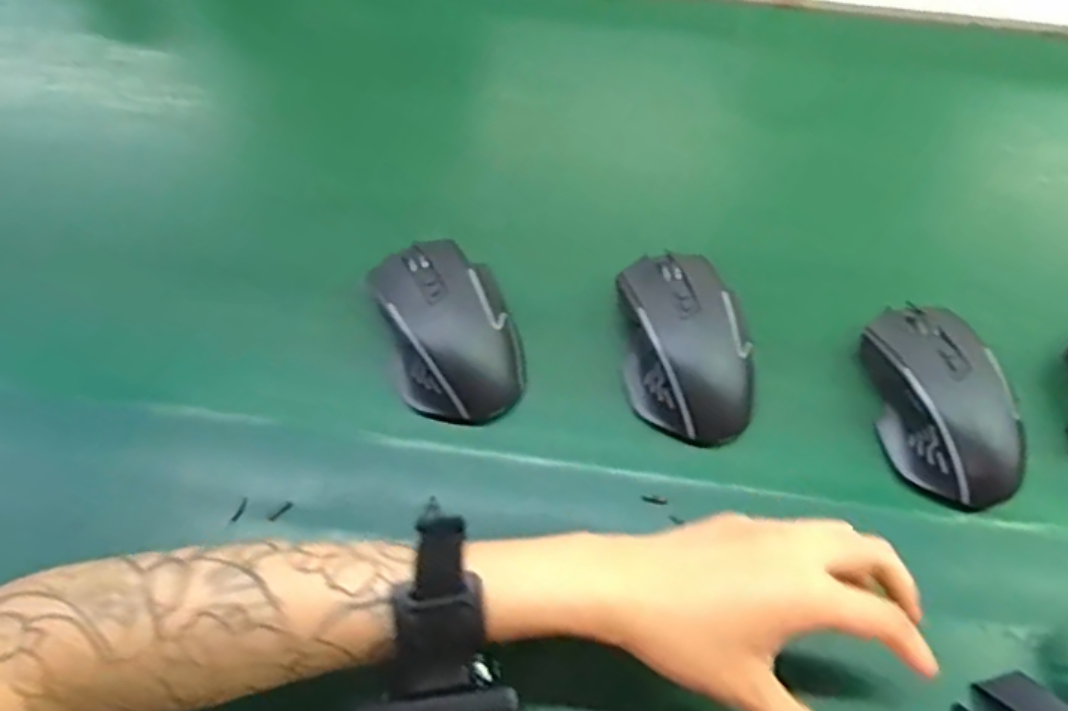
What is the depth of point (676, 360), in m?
0.463
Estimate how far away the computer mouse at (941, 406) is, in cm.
46.5
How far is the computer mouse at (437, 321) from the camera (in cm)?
48.6
